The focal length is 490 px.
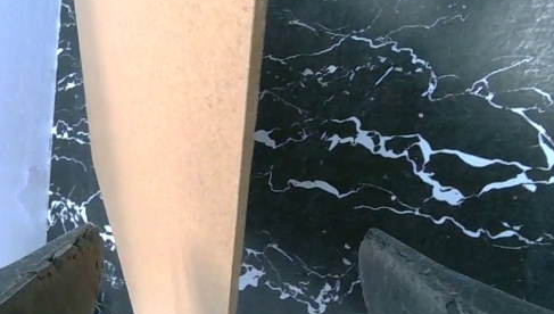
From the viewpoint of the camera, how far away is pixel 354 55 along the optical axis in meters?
0.385

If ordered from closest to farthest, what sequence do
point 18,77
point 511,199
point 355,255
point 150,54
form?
point 150,54 → point 511,199 → point 355,255 → point 18,77

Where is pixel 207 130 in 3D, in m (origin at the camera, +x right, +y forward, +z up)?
(-0.018, 0.128, 0.007)

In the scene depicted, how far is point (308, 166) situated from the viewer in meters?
0.405

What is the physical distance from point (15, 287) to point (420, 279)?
83 mm

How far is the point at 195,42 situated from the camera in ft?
0.425

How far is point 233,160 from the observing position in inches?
4.50

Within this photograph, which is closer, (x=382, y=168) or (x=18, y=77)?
(x=382, y=168)

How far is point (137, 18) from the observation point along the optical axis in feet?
0.613

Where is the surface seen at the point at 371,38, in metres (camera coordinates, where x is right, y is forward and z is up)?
(0.070, 0.377, 0.088)

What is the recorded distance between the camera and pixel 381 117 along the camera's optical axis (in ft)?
1.217

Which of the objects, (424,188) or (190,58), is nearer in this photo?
(190,58)

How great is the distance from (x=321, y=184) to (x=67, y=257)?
11.55 inches

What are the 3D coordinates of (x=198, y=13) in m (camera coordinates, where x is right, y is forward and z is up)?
(-0.020, 0.125, 0.036)

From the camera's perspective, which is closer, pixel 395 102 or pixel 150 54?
pixel 150 54

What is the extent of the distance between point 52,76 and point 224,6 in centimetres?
61.0

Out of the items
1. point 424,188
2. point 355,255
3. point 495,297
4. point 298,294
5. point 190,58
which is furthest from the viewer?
point 298,294

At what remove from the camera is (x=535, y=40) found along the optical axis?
0.315m

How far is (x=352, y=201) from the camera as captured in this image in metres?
0.382

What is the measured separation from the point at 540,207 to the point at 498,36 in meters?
0.110

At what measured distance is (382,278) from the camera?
0.132m

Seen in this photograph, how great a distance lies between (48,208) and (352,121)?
1.511ft

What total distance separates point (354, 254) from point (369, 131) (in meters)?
0.094
